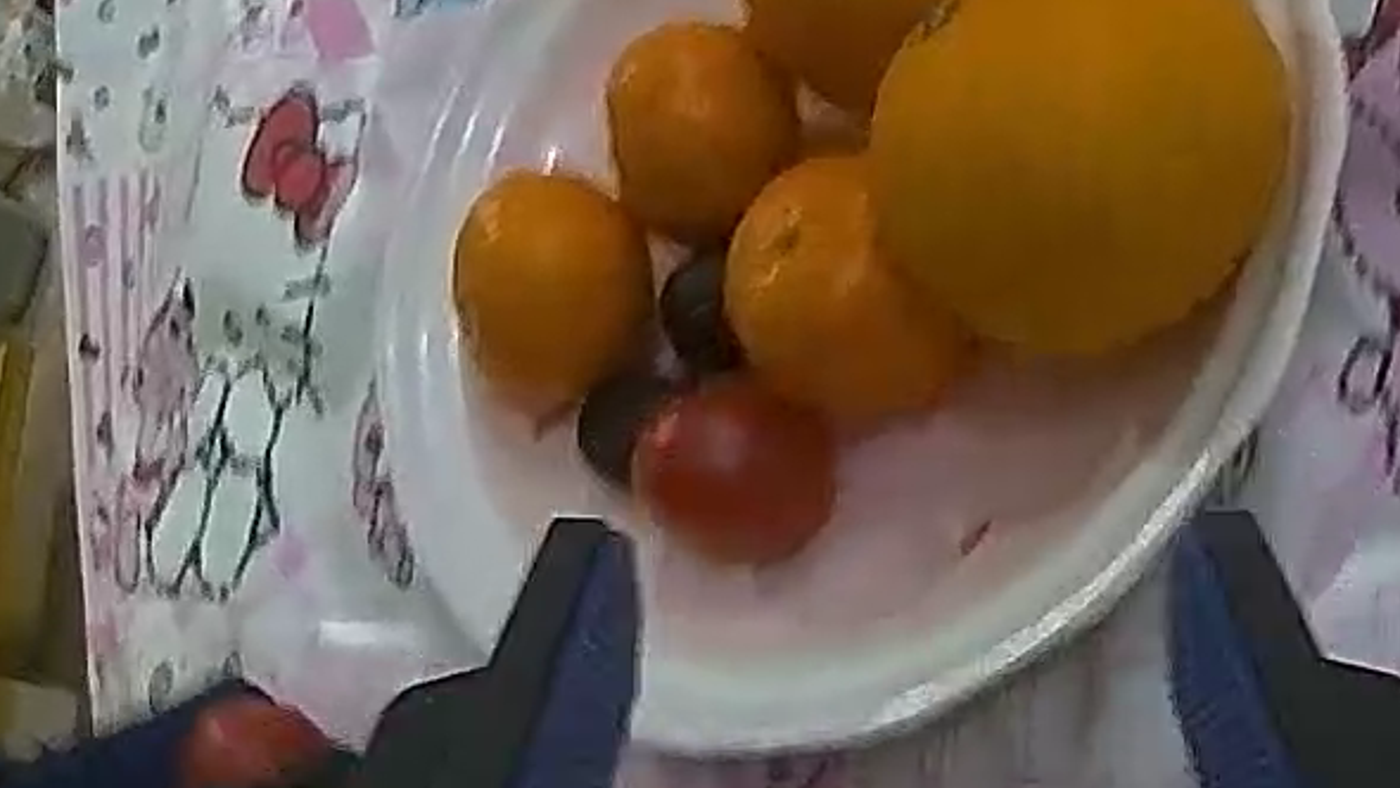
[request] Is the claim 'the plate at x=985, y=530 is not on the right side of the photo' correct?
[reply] no
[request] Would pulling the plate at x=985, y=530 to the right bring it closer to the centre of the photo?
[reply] no
